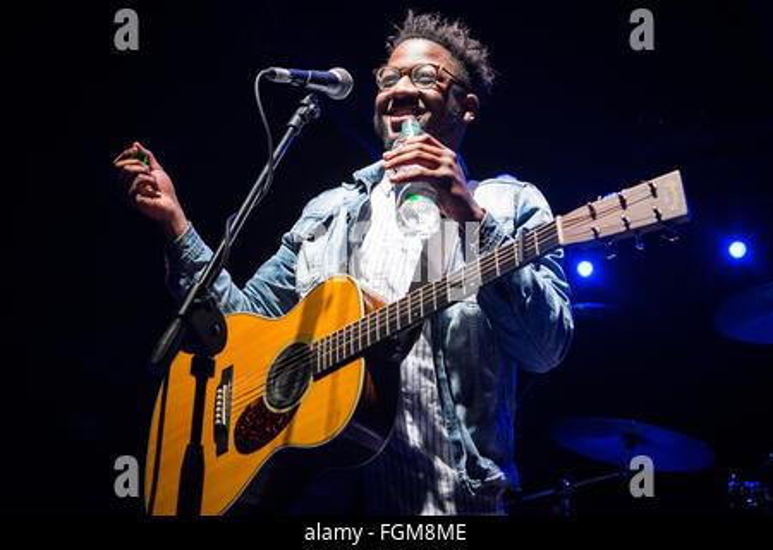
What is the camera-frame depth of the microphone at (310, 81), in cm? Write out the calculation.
Edge pixels: (265, 79), (353, 79)
Real size parallel to the image plane ≈ 32.0 cm
Size in the image = 353 − 265 = 88 px
Focal length ≈ 640 px
Distance from the camera = focal length × real size / size in the image = 640 × 32.0 / 88 = 232.7 cm
